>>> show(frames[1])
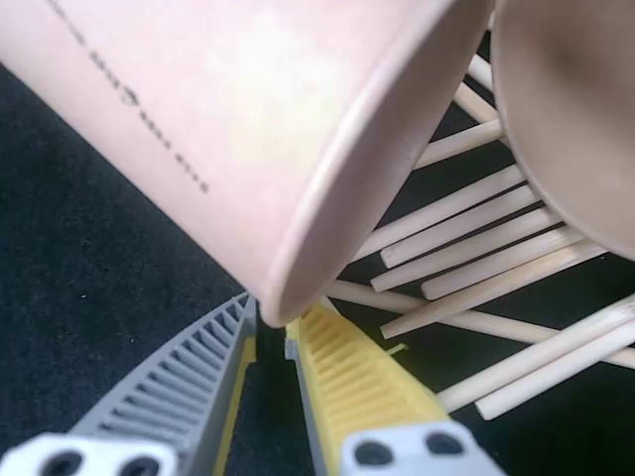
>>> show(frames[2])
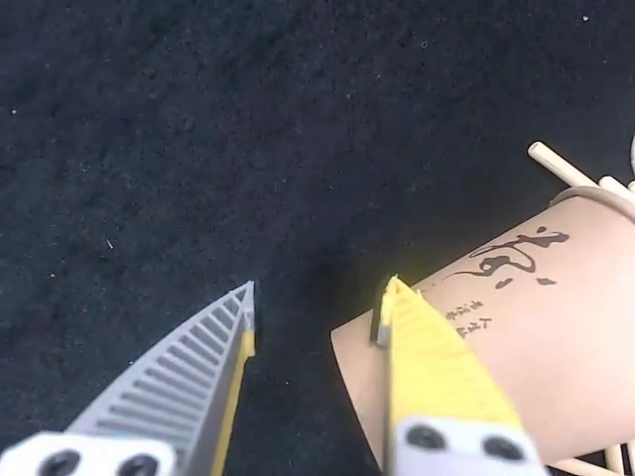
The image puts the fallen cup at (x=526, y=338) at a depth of 4.1 inches.
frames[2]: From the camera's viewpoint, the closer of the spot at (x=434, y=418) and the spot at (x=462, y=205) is the spot at (x=434, y=418).
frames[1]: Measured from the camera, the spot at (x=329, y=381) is 3.6 inches away.
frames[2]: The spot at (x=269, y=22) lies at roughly 6.3 inches from the camera.
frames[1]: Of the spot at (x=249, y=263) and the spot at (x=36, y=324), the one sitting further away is the spot at (x=36, y=324).
